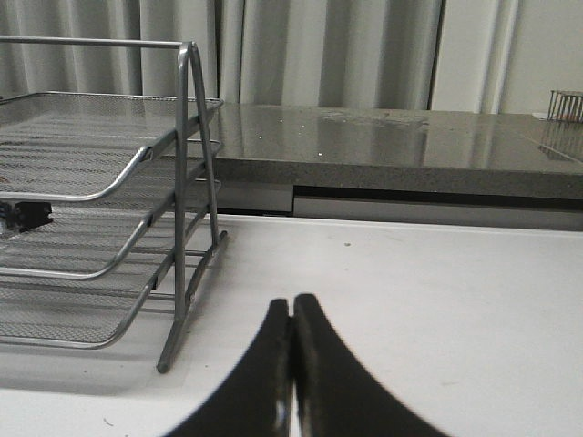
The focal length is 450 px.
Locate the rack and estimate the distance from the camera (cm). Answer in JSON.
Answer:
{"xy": [110, 181], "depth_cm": 35.8}

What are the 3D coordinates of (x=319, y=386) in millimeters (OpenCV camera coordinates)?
(5, 29, 73)

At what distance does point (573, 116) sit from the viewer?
113.0 centimetres

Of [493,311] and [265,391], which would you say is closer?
[265,391]

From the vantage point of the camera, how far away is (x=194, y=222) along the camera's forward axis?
498 millimetres

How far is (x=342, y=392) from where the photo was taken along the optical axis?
71 mm

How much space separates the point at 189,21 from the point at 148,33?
0.119m

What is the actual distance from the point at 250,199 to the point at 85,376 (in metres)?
0.382

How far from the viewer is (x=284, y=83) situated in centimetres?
126.6

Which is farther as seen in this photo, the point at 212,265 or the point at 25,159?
the point at 212,265

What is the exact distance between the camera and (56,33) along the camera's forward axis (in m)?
1.243

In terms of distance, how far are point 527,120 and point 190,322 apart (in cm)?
99.4

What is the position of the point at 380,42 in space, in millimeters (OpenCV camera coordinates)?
(233, -421, 1147)

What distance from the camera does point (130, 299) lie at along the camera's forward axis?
1.505 ft

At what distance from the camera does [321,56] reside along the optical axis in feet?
3.862

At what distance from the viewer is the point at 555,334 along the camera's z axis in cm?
45.3

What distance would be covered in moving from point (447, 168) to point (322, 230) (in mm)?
206

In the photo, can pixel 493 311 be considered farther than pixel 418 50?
No
